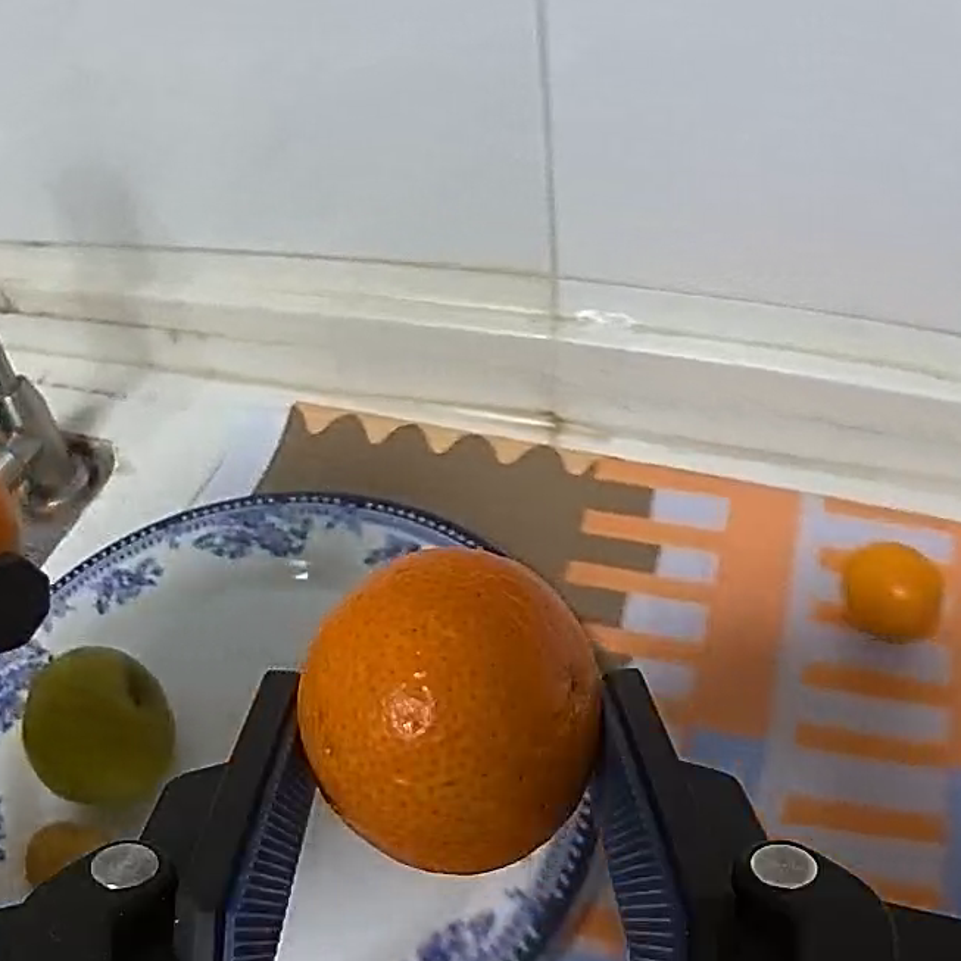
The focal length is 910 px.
In a left-right flipped copy of this picture, which side would the faucet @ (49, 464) be on relative to the yellow fruit @ (891, 583), right or left?
A: left
B: right
B
With the camera turning leftward, would whatever is at the centre of the current view leave the shot earlier or later than the faucet?
A: earlier
B: later
A
If the image is revealed gradually from the bottom up, which of the faucet or the small orange fruit @ (449, 689) appears last?
A: the small orange fruit
B: the faucet
B
Suppose the image is rotated so its left edge becomes the top edge. Would the yellow fruit @ (891, 583) be below or above the small orange fruit @ (449, 689)?
A: above
B: below
B
Which of the small orange fruit @ (449, 689) or the faucet has the larger y coordinate if y increases upward in the image?
A: the small orange fruit
B: the faucet
B
